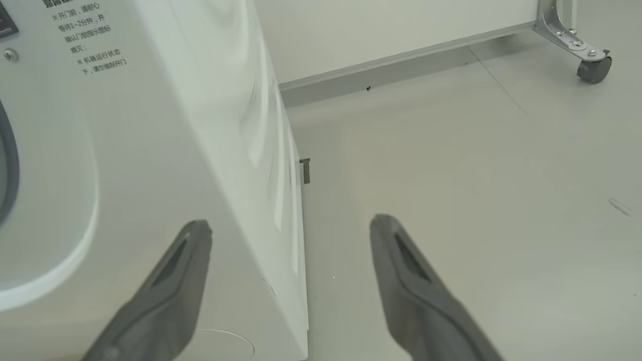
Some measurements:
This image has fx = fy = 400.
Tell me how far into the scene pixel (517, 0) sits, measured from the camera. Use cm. about 87.7 centimetres
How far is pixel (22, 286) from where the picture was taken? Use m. about 0.384 metres
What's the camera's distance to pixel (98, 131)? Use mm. about 259 millimetres
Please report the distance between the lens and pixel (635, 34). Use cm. about 92.7 centimetres
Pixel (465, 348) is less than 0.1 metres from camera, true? yes
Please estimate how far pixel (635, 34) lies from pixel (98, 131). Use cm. about 111.6 centimetres
